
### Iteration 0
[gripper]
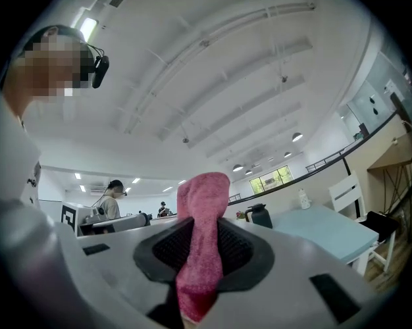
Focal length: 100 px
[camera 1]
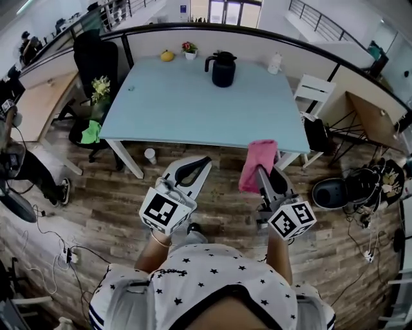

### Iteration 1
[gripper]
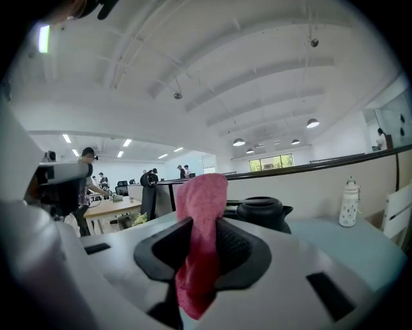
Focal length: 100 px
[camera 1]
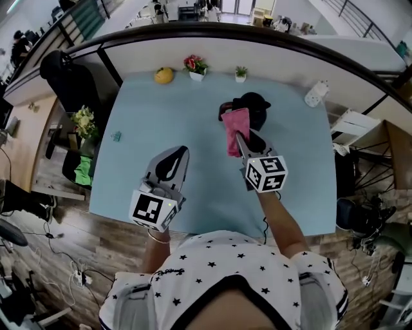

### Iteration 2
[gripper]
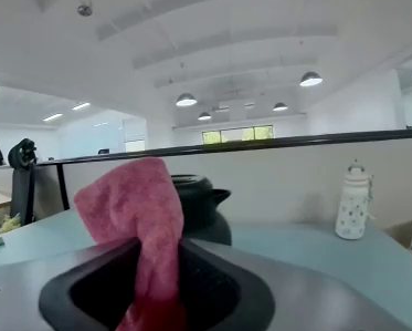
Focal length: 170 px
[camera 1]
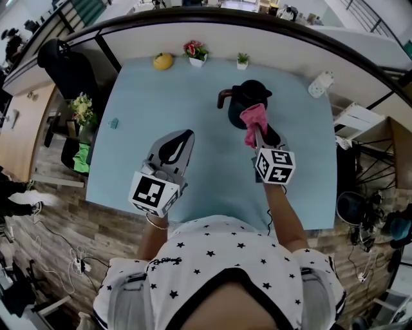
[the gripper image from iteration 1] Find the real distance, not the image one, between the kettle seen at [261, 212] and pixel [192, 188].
Roughly 12 cm.

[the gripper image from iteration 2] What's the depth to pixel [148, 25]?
264 cm from the camera.

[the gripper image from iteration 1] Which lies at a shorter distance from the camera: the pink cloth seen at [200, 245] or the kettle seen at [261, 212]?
The pink cloth is nearer.

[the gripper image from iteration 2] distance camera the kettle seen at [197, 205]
18 cm or so.

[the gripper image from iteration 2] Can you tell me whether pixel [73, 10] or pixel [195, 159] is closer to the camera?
Pixel [195, 159] is closest.

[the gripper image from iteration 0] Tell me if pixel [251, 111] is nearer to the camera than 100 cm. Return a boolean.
False

